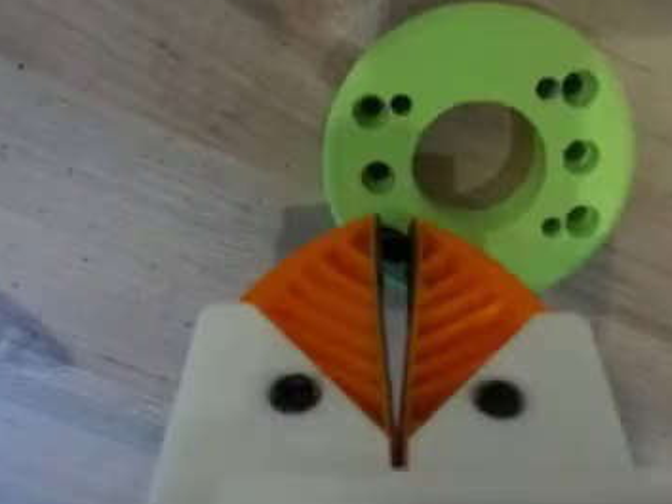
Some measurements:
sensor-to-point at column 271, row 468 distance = 0.132 m.
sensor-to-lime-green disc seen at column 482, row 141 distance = 0.208 m.
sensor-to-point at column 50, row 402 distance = 0.252 m.
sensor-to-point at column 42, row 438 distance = 0.257 m.
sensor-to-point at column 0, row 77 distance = 0.212 m.
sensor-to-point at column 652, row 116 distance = 0.206 m.
